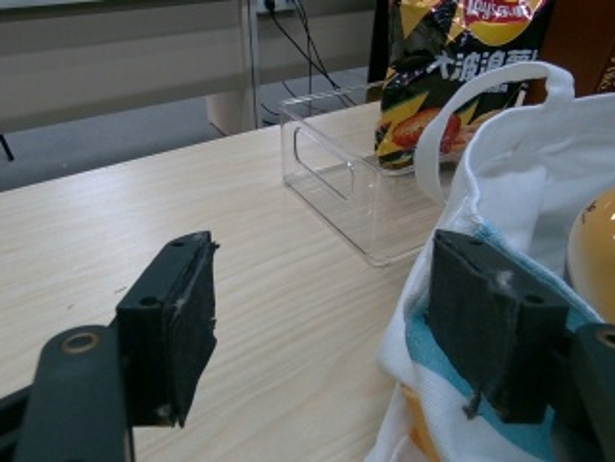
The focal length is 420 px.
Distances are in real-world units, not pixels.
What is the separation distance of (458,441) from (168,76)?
155.3 cm

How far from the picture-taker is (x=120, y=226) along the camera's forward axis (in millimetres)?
347

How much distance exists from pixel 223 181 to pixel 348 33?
151.2 centimetres

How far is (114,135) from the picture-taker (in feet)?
6.551

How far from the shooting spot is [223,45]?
1495mm

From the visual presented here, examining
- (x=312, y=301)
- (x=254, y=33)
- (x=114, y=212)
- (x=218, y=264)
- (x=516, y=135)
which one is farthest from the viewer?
(x=254, y=33)

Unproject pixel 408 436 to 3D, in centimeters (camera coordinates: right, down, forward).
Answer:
(4.7, 9.6, 19.6)

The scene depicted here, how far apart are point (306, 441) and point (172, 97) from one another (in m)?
1.504

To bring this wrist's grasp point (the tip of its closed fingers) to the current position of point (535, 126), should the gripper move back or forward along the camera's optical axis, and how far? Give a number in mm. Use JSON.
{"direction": "forward", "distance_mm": 84}

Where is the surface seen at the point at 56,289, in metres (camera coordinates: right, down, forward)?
(-0.177, 0.041, 0.286)

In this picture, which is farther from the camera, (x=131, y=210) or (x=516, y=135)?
(x=131, y=210)

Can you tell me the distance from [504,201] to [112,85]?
4.792ft

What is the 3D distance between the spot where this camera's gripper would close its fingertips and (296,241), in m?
0.221

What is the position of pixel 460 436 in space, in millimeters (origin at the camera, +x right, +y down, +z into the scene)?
(44, 60, 123)

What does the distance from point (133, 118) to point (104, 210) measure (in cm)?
203.8

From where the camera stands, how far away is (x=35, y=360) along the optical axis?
0.779 feet

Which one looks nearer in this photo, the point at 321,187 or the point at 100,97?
the point at 321,187

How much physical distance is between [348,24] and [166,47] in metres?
0.730

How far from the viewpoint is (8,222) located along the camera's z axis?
35.0 cm

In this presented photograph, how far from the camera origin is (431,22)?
12.79 inches

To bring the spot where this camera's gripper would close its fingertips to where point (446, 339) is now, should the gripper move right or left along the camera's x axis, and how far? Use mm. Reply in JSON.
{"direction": "right", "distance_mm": 26}

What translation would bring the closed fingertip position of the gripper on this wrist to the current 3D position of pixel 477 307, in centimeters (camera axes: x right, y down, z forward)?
(2.7, 0.7, -3.3)

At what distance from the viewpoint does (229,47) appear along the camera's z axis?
4.949 ft

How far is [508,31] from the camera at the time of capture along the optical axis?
0.327 meters

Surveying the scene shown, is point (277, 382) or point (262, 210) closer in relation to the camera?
point (277, 382)

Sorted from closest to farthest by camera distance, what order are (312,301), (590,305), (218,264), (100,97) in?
(590,305) < (312,301) < (218,264) < (100,97)

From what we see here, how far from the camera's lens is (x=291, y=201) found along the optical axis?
1.254 ft
